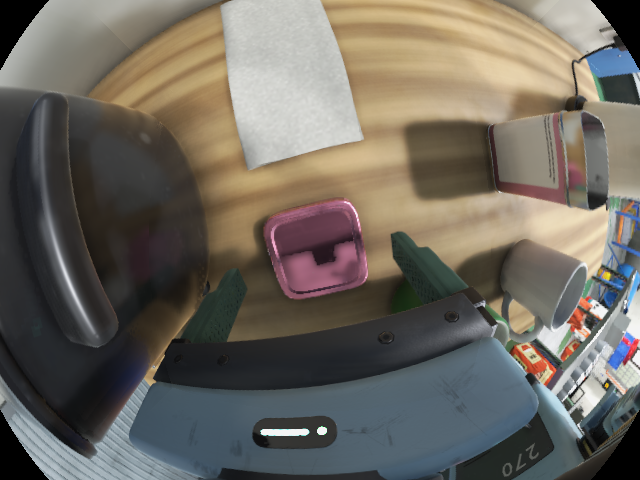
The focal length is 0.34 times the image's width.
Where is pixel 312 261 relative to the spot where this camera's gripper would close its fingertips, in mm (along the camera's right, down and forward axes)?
(-2, 1, 24)

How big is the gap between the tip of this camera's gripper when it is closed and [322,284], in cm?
3.7

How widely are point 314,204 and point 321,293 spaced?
0.246 ft

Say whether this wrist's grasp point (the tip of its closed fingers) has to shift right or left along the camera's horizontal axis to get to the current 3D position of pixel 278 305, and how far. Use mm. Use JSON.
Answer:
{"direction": "left", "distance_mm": 37}

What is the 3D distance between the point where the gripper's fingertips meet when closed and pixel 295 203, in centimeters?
5.7

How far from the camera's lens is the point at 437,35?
0.129 metres

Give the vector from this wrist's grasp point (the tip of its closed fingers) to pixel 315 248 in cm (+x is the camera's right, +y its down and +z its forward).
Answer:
(0.0, -1.0, 2.0)

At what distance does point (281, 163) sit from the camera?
17.0 centimetres

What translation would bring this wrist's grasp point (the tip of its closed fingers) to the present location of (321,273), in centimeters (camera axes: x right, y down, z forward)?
(0.5, 1.1, 2.7)

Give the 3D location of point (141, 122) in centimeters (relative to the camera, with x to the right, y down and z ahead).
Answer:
(-12.6, -8.3, 10.1)

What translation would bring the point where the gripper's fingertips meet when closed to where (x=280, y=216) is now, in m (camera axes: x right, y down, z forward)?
(-0.027, -0.035, 0.013)

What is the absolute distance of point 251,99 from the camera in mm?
152

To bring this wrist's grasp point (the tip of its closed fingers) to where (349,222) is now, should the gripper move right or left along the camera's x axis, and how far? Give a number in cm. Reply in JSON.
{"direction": "right", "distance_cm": 2.6}

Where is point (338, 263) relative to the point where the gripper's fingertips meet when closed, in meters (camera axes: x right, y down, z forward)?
(0.019, 0.003, 0.024)

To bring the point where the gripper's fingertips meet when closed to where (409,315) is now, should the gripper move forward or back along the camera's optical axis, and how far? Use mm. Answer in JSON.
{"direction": "back", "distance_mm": 93}

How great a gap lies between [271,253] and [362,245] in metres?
0.073

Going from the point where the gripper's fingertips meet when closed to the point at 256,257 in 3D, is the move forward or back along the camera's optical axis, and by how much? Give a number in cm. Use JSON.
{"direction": "forward", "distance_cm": 4.1}

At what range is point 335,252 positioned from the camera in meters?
0.173

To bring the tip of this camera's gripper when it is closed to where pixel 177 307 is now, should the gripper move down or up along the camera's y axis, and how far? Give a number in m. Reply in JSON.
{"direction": "down", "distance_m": 0.030}
